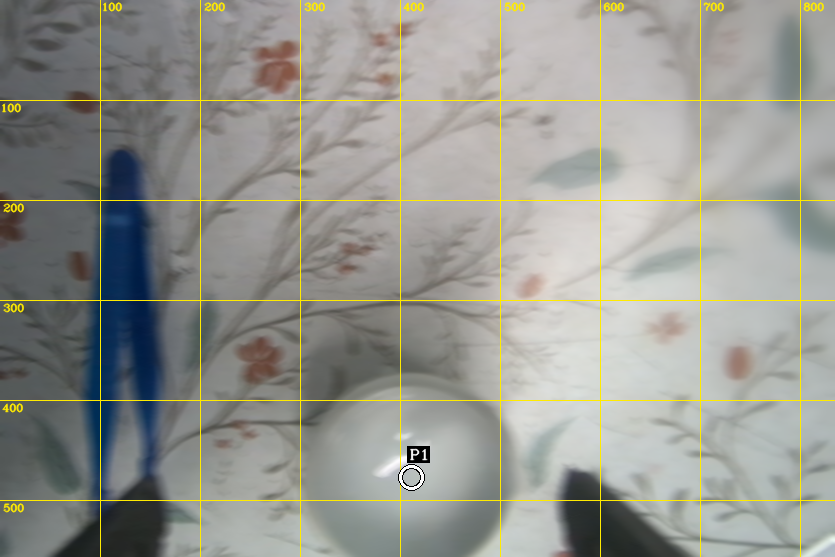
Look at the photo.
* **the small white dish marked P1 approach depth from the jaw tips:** 3.1 centimeters.
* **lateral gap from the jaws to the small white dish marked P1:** Right 1.7 centimeters.
